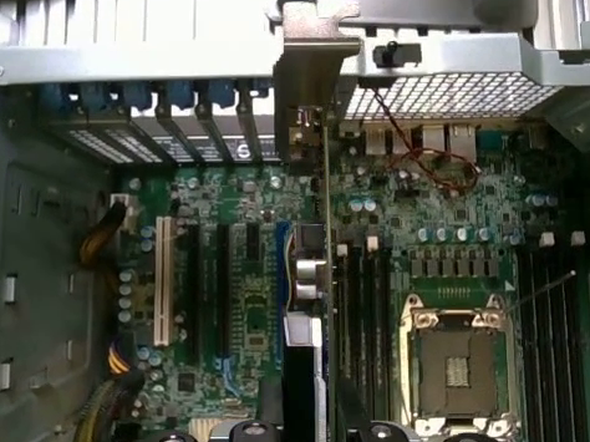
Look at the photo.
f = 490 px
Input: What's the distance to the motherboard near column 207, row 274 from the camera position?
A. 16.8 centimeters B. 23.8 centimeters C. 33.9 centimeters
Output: C
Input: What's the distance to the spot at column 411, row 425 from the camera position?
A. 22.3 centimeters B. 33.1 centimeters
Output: B
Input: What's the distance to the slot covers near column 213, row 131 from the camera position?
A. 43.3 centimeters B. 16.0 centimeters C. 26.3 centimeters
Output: C
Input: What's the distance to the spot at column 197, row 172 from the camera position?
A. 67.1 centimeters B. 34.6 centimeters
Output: B
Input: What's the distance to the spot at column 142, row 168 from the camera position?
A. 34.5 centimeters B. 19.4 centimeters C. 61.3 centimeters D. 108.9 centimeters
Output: A
